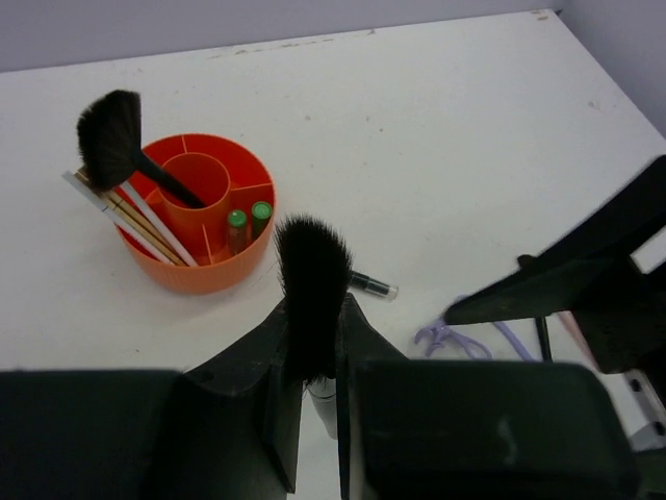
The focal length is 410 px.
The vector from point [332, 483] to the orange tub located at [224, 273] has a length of 225 millimeters.
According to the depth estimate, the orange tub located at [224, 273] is 376 millimeters from the camera.
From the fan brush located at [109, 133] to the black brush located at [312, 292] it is 245 millimeters.
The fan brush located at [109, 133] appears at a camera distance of 277 millimeters.
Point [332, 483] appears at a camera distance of 385 millimeters.
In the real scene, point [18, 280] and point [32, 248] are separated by 36 millimeters, point to point.
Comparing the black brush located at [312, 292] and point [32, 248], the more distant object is point [32, 248].
